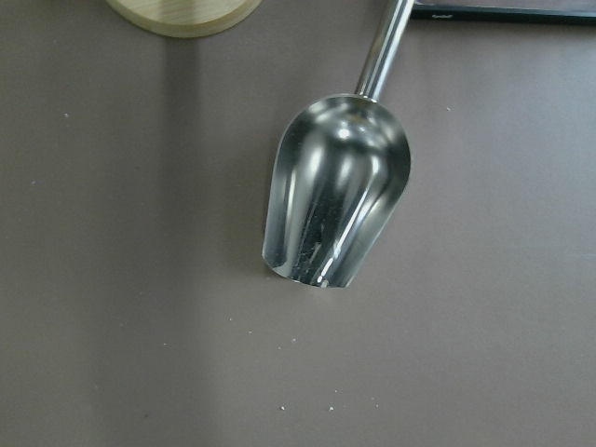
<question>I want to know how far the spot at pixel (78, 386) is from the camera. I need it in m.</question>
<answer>0.331 m</answer>
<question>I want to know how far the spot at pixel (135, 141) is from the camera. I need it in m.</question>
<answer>0.331 m</answer>
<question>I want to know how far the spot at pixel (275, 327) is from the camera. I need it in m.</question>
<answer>0.344 m</answer>
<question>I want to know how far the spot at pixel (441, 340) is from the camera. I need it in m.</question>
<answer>0.357 m</answer>
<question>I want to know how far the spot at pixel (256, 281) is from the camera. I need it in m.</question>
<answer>0.342 m</answer>
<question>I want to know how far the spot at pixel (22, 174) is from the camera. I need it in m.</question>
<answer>0.324 m</answer>
